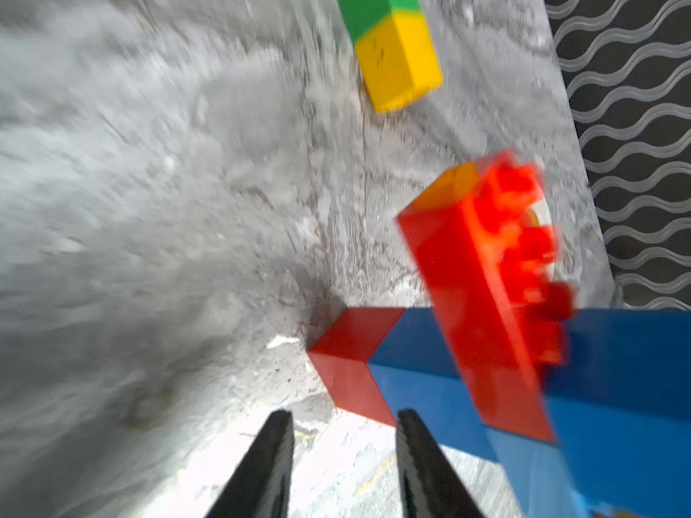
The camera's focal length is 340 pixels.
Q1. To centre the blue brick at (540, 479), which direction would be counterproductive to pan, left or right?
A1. Left.

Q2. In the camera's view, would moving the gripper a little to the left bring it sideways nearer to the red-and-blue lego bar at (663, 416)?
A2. No.

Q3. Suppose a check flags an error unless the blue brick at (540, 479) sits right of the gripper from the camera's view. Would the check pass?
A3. Yes.

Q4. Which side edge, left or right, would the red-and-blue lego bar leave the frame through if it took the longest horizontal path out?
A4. Left.

